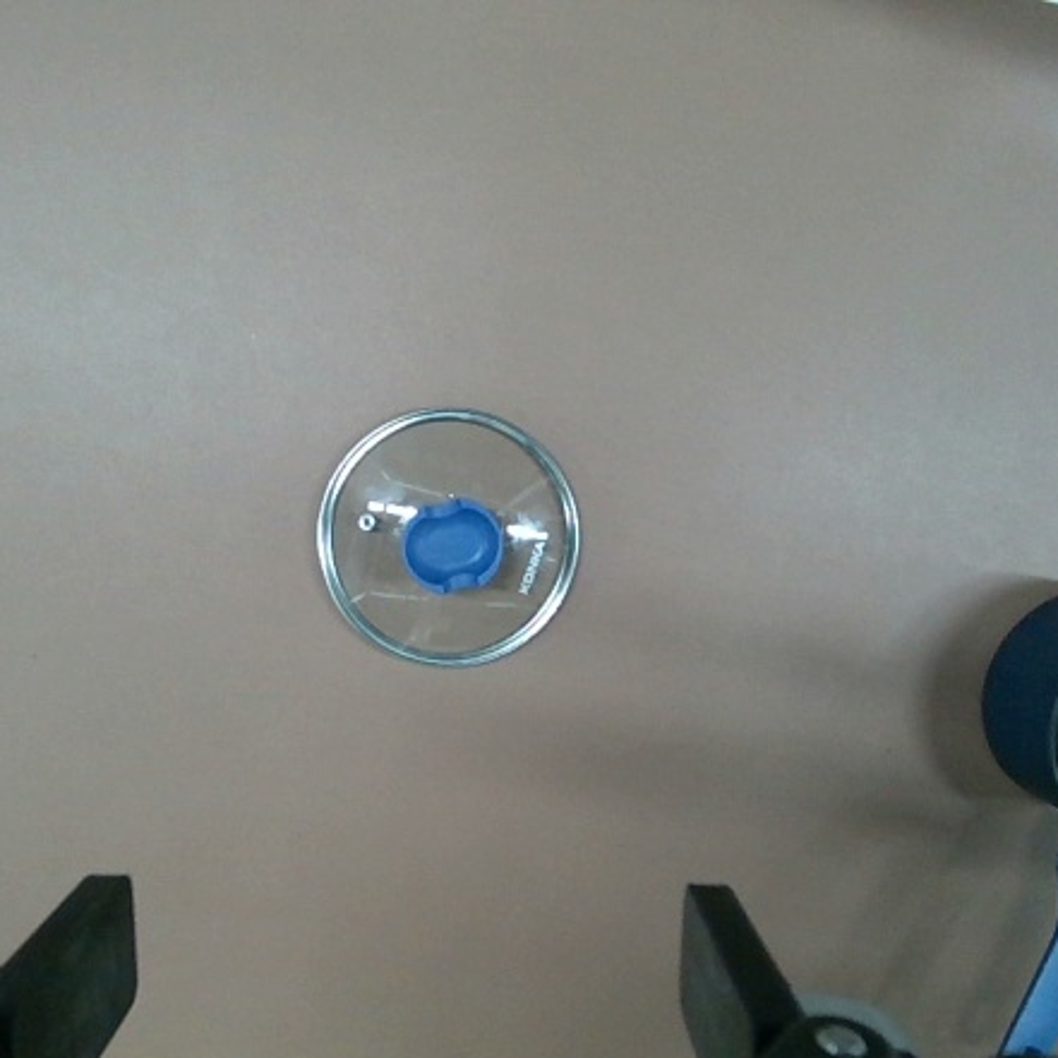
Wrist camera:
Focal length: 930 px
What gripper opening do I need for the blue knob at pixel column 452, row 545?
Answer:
6.0 centimetres
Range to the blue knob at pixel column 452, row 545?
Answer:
56.8 centimetres
